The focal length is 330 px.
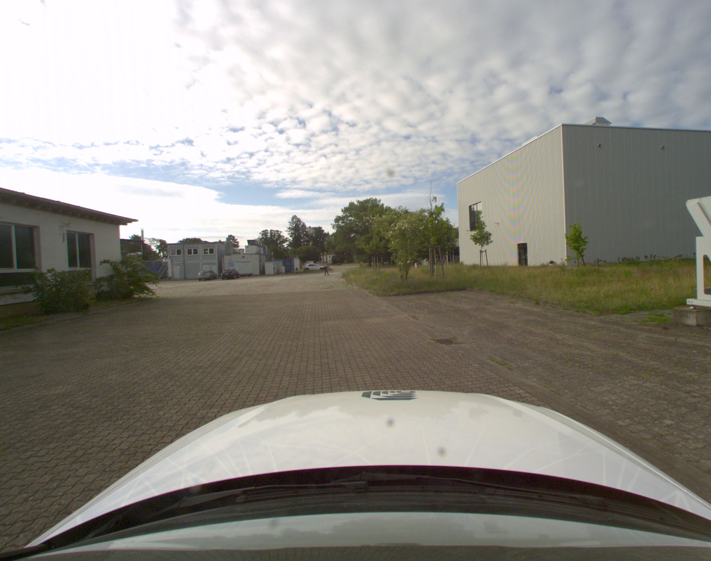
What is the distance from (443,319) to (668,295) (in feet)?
22.7

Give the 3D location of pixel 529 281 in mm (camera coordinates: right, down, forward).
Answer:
(7943, 31, 14278)

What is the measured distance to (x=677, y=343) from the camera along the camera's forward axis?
5.07 meters

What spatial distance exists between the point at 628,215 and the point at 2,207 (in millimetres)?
44889

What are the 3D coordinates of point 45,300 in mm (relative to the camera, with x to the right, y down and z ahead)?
(-10171, 607, 11924)

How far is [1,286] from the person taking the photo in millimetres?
11670

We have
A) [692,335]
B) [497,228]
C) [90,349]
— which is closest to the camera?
[692,335]

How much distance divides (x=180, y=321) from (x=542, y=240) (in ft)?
118

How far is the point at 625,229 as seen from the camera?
31.7m

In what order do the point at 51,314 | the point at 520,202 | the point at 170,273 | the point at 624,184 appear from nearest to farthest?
the point at 51,314 < the point at 624,184 < the point at 520,202 < the point at 170,273

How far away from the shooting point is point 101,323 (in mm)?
10811

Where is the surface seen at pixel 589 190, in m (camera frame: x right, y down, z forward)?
(23.83, -9.02, 31.02)

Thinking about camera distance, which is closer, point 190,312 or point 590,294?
point 590,294

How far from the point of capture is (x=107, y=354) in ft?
22.8

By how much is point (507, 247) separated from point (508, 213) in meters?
4.44

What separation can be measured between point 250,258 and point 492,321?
2103 inches

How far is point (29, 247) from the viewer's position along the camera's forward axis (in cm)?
1300

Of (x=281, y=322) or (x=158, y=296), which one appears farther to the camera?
(x=158, y=296)

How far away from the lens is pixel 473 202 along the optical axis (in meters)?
49.9

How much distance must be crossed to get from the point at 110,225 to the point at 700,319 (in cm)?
2220

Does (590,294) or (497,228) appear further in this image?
(497,228)

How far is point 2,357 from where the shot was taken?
7.21 meters

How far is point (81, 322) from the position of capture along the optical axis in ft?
36.7
